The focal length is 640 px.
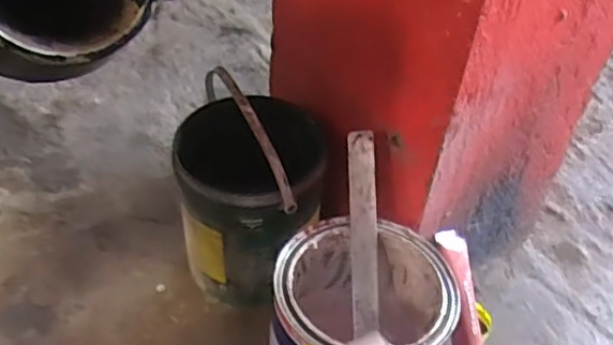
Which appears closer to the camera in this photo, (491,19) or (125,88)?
(491,19)

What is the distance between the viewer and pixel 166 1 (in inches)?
52.88

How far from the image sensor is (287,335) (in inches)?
21.75

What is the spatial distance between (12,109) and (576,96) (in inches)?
34.00

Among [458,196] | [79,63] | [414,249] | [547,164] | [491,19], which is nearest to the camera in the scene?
[79,63]

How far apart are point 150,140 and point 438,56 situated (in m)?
0.581

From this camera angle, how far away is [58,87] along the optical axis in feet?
3.563

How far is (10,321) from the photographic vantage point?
0.753m

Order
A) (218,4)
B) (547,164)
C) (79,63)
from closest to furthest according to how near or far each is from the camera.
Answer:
1. (79,63)
2. (547,164)
3. (218,4)

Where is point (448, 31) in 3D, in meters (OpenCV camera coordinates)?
(0.121, -0.120, 0.542)

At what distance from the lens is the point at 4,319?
754mm

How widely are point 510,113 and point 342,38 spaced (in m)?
0.190

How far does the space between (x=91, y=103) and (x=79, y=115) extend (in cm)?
3.1

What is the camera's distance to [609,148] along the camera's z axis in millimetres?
1144

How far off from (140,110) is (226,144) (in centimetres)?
39.2

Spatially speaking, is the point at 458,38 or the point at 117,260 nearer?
the point at 458,38

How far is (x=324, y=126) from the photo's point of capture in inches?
29.24

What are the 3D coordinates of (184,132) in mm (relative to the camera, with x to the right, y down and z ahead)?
(-138, -46, 722)

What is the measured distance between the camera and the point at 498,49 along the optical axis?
1.829 feet

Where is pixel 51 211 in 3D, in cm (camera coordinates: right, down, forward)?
(-35.6, 5.5, 88.9)

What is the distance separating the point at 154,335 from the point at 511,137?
471 mm

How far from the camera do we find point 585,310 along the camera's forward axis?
0.842m

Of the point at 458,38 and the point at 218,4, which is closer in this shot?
the point at 458,38
